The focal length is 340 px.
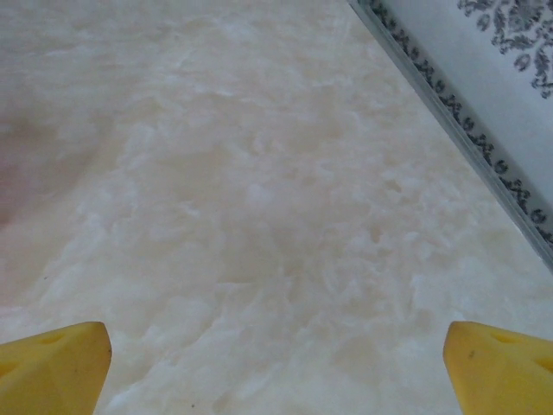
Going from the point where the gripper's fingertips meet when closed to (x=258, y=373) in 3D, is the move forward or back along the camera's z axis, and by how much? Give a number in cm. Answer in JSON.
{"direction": "forward", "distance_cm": 10.2}

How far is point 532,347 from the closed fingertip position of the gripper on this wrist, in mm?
59

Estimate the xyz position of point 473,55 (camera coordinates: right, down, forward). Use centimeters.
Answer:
(20.4, -16.0, 34.7)

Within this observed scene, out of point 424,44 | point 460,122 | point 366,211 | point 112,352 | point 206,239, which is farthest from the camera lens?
point 424,44

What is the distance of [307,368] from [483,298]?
134 mm

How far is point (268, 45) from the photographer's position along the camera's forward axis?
34.1cm

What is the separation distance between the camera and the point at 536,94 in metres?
0.297

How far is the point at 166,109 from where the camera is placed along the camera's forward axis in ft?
0.933

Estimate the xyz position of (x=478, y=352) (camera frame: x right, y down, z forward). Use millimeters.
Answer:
(48, 34, 80)

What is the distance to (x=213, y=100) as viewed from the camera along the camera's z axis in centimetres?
29.5

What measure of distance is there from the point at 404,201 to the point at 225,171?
0.142 m

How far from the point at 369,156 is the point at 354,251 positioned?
0.292ft

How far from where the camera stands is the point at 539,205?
0.314 metres

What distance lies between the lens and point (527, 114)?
0.308m

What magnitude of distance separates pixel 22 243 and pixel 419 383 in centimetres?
26.2

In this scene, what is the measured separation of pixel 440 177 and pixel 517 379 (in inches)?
9.44

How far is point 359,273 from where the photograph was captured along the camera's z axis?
232 millimetres

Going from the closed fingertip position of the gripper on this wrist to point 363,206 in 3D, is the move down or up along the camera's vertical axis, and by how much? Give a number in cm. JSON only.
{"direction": "up", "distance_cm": 3.9}

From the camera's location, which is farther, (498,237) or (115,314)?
(498,237)

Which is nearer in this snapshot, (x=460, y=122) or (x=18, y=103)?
(x=18, y=103)

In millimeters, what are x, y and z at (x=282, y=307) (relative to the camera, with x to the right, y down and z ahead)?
(4, 61, 215)

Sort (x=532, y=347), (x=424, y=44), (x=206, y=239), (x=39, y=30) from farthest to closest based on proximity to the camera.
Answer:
(x=424, y=44) > (x=39, y=30) > (x=206, y=239) > (x=532, y=347)

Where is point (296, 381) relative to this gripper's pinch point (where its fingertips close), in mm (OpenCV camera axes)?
(11, 63, 102)

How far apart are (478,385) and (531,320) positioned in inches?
7.81

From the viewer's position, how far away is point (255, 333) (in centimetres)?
20.6

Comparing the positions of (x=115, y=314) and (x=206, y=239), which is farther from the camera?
(x=206, y=239)

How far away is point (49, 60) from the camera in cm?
29.7
